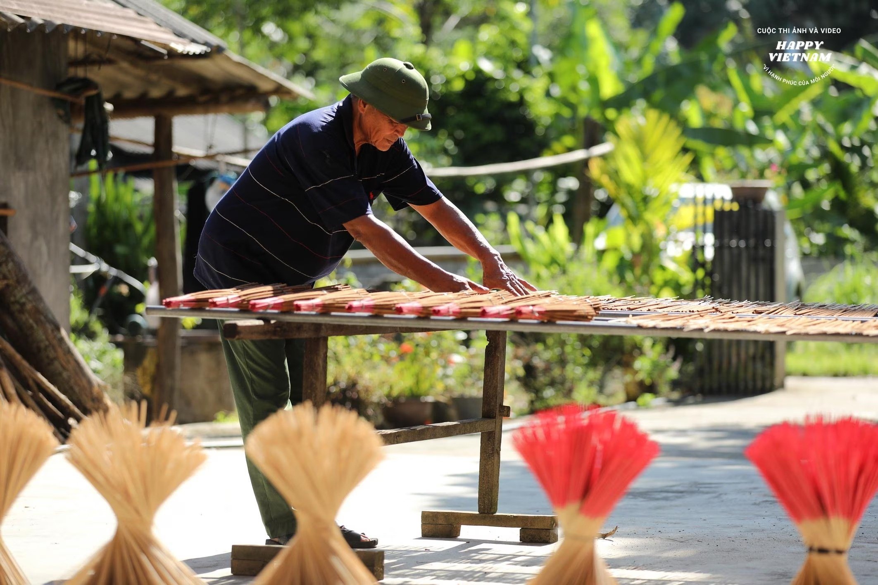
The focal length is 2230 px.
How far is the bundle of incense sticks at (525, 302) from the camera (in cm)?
595.3
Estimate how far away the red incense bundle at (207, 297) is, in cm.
628.1
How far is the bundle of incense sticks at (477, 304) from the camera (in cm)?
578.5
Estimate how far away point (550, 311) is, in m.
5.562
